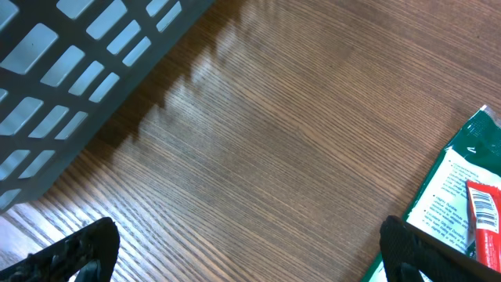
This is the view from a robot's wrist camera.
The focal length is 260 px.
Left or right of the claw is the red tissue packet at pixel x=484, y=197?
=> The answer is right.
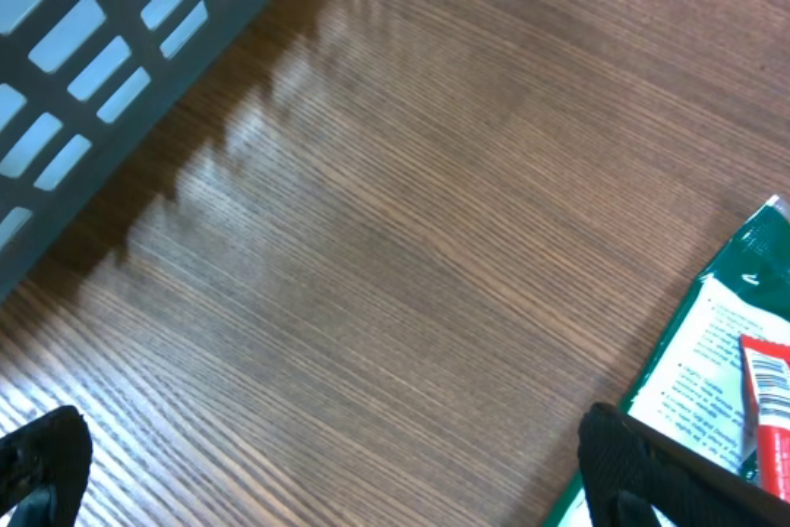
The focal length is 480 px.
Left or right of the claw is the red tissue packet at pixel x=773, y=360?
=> The answer is right.
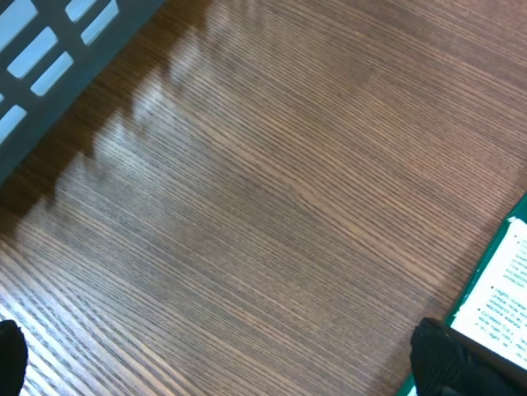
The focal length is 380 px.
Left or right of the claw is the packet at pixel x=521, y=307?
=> The answer is right.
